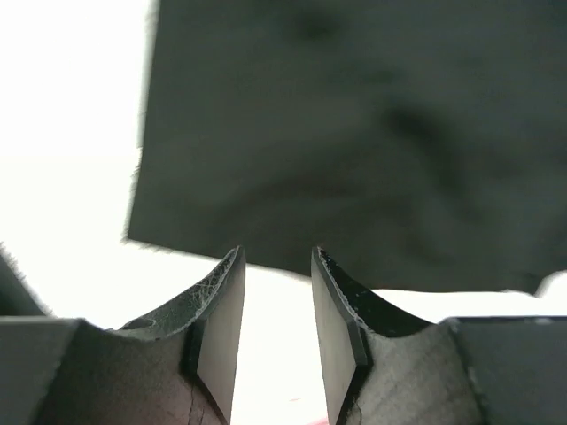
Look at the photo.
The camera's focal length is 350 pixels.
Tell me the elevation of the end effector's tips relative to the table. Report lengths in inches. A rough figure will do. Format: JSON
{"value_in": 2}

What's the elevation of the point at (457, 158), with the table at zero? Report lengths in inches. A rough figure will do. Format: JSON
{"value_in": 0}

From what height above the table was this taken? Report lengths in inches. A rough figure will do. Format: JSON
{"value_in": 7}

